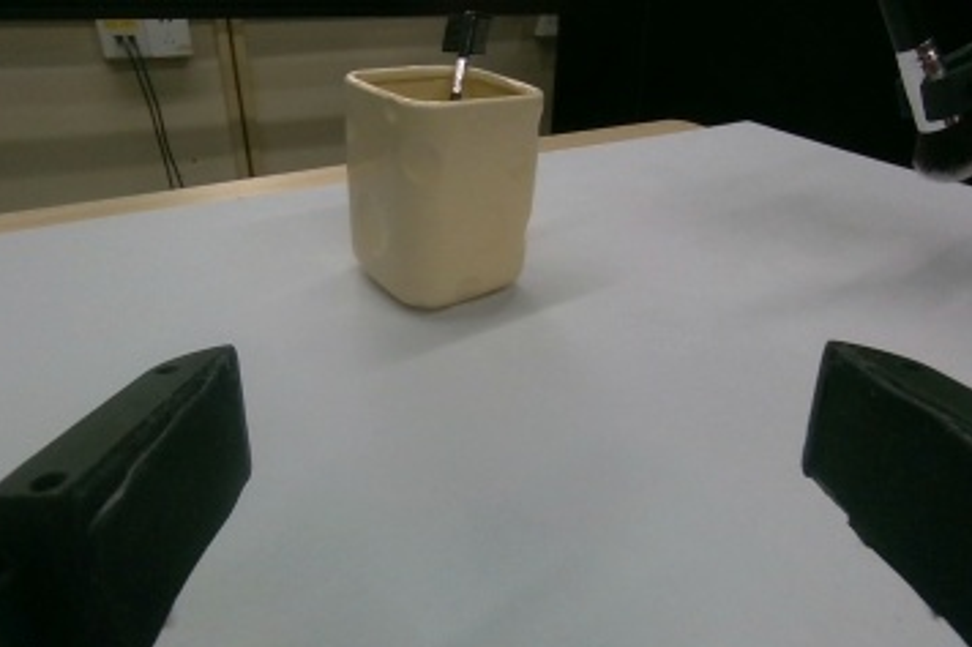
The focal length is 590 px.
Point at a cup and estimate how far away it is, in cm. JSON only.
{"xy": [440, 187], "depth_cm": 27.4}
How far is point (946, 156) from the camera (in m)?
0.34
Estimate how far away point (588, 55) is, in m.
1.47
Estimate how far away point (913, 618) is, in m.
0.18
